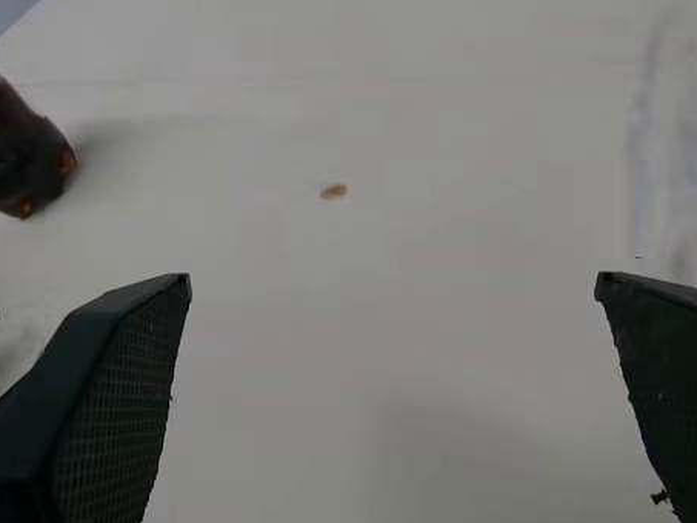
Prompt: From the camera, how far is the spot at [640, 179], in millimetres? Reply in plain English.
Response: Close to 213 mm.

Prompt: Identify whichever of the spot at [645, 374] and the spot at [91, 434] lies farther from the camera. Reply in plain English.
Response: The spot at [645, 374] is more distant.

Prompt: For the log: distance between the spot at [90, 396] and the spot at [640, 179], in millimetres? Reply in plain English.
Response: It comes to 201 mm.

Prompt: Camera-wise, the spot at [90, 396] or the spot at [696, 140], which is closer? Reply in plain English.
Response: The spot at [90, 396] is the nearer one.

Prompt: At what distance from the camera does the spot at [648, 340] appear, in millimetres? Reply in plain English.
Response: The spot at [648, 340] sits about 89 mm away.

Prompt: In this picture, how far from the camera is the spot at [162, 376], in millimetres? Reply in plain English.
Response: I'd estimate 88 mm.

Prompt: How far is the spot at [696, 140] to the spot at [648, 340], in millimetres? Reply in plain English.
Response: About 155 mm.

